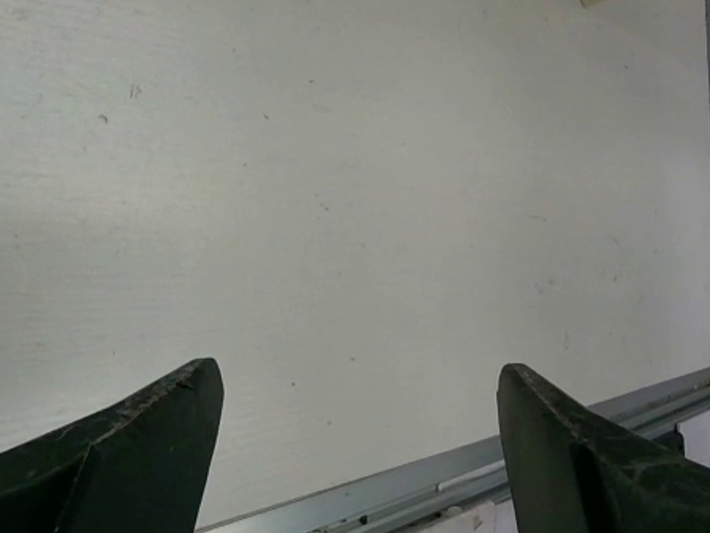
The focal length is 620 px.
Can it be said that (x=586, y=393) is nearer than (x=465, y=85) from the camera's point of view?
No

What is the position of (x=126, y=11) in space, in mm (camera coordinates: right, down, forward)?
(-101, -112, 282)

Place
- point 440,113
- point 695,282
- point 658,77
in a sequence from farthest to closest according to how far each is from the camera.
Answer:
point 695,282 > point 658,77 > point 440,113

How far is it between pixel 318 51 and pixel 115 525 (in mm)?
300

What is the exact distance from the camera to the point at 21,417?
0.24 m

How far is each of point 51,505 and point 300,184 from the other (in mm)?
270

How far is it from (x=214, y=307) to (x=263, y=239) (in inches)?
1.72

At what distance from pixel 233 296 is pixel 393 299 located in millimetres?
107

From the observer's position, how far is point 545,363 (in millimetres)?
469

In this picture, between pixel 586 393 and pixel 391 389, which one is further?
pixel 586 393

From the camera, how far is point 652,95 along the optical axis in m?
0.60

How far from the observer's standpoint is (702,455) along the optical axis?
643mm

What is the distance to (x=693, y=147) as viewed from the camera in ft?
2.14

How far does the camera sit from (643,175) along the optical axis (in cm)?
57.8

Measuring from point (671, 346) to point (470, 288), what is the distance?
1.035ft

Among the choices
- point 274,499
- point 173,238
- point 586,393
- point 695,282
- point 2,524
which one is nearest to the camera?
point 2,524

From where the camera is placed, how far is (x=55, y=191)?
0.26 metres

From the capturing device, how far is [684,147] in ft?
2.10

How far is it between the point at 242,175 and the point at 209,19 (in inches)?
2.96

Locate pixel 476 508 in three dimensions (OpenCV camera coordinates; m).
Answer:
(0.082, 0.164, 0.405)

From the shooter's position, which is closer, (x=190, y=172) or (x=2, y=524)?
(x=2, y=524)

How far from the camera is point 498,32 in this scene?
1.473 feet

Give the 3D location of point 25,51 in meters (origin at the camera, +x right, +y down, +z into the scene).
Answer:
(-0.131, -0.086, 0.255)
